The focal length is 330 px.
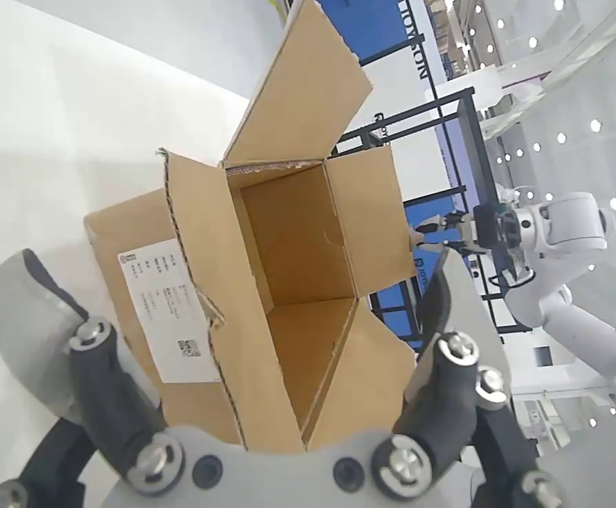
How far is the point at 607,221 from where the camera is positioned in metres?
0.535

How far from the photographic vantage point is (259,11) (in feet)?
8.530

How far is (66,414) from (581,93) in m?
6.484

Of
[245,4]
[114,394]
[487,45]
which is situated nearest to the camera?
[114,394]

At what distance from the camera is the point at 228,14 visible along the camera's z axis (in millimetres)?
2071

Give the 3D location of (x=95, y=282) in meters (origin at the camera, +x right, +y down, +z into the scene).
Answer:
(-0.194, 0.027, 0.286)

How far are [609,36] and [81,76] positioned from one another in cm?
559.9

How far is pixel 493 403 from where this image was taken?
0.083m

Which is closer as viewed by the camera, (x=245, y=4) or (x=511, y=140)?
(x=245, y=4)

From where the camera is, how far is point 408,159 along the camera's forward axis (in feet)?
10.126

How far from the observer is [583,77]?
458.5cm

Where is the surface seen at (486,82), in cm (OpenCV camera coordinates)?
(241.1, -230.9, 447.0)

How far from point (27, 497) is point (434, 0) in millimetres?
6404

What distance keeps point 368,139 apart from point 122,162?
0.995 m

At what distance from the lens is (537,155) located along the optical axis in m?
5.711

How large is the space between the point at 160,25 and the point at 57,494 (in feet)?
6.108

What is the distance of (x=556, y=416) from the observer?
518.1cm

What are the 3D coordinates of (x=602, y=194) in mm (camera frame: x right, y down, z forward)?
(4149, -839, 4747)

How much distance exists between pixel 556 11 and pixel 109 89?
19.740 feet

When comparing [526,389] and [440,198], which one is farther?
[526,389]

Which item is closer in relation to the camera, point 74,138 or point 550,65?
point 74,138

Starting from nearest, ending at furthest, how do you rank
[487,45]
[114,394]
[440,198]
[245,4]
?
[114,394] → [245,4] → [440,198] → [487,45]

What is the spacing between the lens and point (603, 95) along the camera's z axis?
14.249ft
